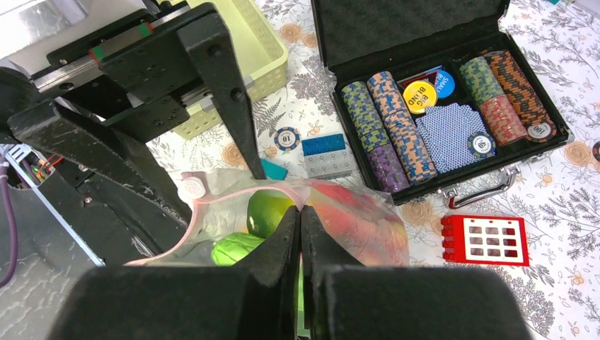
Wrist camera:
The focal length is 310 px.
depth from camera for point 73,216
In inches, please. That's 18.5 in.
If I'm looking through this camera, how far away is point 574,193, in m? Somewhere near 0.446 m.
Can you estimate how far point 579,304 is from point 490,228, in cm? About 15.8 cm, straight-line.
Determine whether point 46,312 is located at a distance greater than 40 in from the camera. No.
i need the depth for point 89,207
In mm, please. 471 mm from the camera.
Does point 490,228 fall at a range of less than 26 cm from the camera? No.
